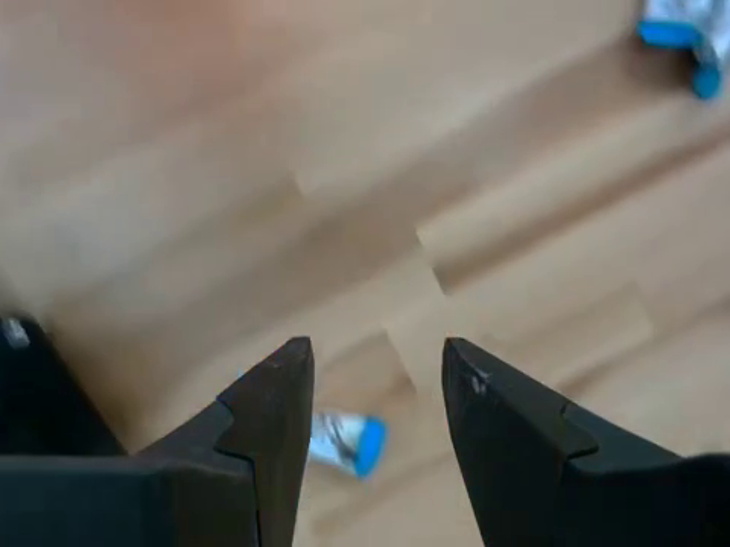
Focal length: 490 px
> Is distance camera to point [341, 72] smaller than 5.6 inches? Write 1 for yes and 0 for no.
0
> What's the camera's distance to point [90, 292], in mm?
256 millimeters
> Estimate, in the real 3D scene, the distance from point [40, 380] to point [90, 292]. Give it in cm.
5.0 centimeters
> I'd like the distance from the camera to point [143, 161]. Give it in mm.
249 millimeters
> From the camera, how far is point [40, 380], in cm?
23.5 centimeters
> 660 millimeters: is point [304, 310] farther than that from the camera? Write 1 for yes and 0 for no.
0
